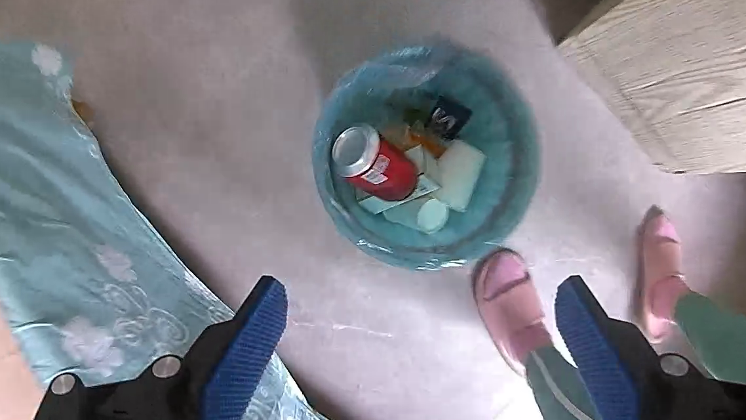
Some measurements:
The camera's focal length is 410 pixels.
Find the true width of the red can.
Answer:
Roughly 2.4 inches.
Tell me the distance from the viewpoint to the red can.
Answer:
17.2 inches or so.
